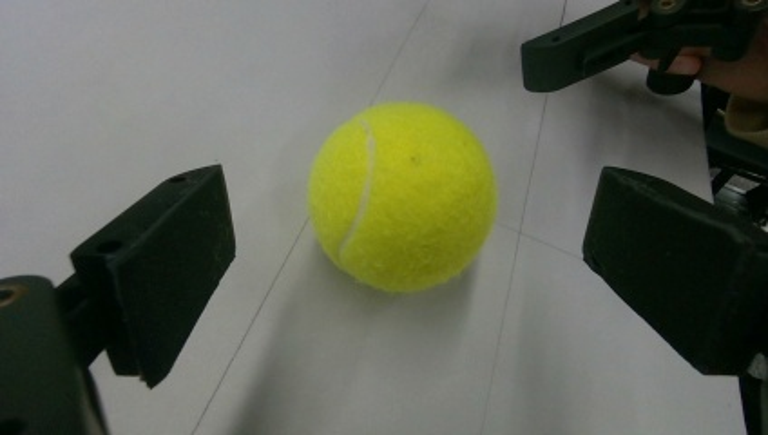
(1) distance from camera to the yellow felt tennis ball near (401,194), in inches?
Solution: 4.4 in.
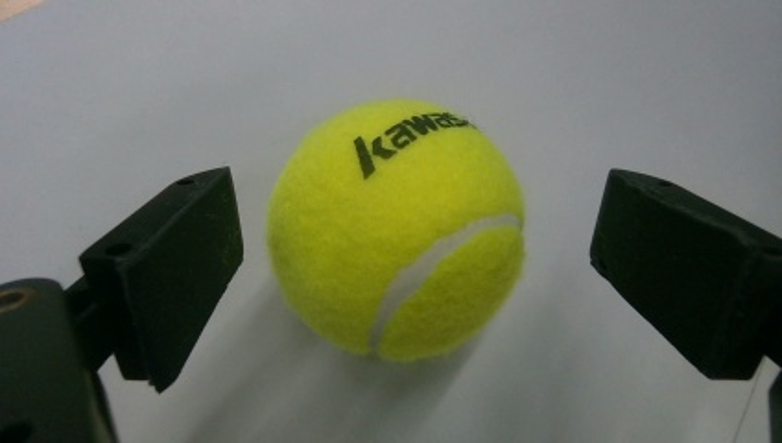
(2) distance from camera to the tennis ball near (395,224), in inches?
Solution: 3.0 in.
